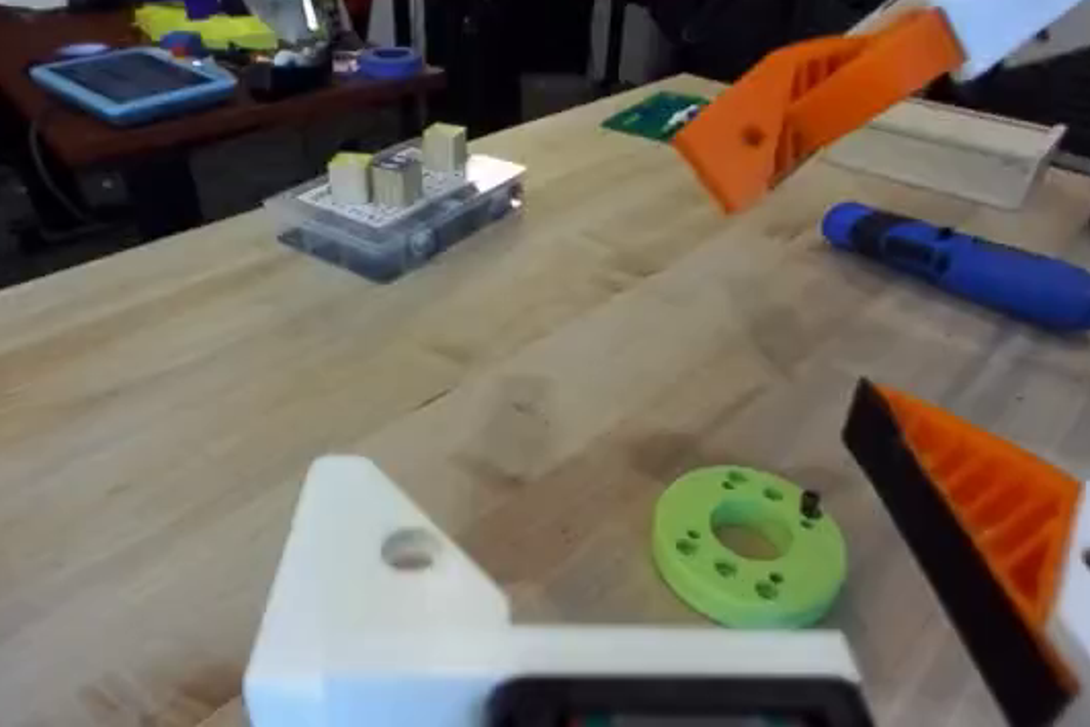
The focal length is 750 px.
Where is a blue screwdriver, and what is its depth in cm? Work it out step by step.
Location: (974, 267)
Edges: (959, 297), (978, 236)
Apparent size = √((978 − 959)² + (297 − 236)²) = 64 px
Real size ≈ 4.6 cm
Distance = focal length × real size / apparent size = 750 × 4.6 / 64 = 53.9 cm
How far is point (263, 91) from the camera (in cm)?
118.3
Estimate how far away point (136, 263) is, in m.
0.577
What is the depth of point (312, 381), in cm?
46.3
